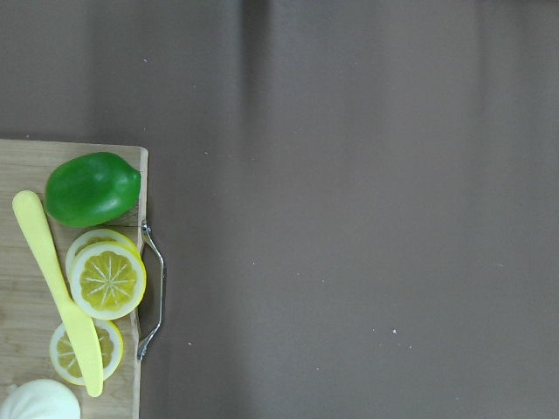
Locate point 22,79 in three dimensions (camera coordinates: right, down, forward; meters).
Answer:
(-0.215, -0.107, 0.334)

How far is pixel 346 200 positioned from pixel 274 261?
80 mm

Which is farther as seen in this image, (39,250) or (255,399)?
(255,399)

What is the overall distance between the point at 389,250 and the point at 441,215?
5.4 centimetres

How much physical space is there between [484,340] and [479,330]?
11 millimetres

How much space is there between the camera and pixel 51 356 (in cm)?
32.4

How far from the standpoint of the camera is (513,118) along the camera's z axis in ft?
1.126

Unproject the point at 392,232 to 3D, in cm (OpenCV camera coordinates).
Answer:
(9.6, 2.1, 34.6)

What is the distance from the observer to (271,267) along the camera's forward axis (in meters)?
0.345

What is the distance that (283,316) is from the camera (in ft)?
1.138

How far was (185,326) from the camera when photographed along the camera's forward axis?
0.345 m

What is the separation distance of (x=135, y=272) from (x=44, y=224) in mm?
83

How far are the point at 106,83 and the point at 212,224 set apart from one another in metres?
0.147

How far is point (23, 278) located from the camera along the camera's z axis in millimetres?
325

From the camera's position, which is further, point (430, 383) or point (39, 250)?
point (430, 383)

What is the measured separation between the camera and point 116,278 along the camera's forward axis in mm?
310

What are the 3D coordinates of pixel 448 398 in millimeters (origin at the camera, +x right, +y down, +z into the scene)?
(147, 166, 352)

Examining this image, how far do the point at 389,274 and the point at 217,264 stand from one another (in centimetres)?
14.8

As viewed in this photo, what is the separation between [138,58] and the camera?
1.101ft

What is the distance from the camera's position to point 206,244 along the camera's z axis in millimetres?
343
